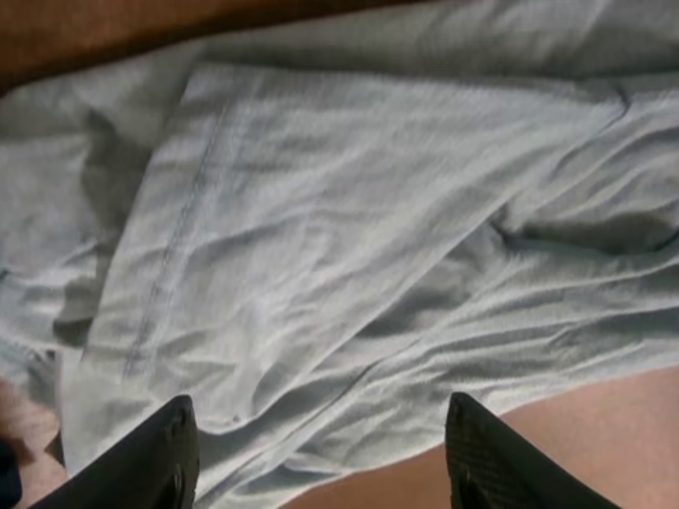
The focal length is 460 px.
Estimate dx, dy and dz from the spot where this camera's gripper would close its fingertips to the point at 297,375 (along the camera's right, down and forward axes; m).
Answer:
(-0.014, 0.018, 0.101)

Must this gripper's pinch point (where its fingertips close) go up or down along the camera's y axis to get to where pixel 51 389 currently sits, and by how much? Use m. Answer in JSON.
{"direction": "down", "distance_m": 0.021}

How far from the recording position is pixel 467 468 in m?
0.082

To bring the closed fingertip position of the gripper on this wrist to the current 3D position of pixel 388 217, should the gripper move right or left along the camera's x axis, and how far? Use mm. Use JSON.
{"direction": "right", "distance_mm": 20}

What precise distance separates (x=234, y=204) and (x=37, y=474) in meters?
0.181

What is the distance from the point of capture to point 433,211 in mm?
164

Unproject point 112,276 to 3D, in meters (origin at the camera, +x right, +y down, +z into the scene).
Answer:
(-0.069, 0.007, 0.137)

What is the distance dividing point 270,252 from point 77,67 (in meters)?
0.080

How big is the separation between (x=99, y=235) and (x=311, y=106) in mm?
73

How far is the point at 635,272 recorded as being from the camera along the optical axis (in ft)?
0.672

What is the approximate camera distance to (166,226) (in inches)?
5.33

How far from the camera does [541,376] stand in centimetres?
23.1

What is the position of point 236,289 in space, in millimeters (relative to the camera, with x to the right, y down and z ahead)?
(-34, 11, 151)

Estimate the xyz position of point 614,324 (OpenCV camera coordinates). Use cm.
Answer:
(13.4, 3.4, 22.7)

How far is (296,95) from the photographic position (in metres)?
0.131

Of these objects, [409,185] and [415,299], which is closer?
[409,185]

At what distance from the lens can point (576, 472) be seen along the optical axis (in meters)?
0.325

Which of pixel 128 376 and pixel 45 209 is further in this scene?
pixel 128 376

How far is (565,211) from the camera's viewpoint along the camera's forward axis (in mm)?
196

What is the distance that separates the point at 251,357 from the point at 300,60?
10.7 centimetres

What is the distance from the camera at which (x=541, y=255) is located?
19.2cm

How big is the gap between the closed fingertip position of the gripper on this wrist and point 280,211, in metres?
0.071

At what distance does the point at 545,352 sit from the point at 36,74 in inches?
9.22

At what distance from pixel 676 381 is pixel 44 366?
35.1cm

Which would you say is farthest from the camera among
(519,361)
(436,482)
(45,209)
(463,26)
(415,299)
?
(436,482)

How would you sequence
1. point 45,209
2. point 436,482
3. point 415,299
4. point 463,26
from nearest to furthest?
point 45,209 < point 463,26 < point 415,299 < point 436,482

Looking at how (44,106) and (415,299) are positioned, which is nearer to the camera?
(44,106)
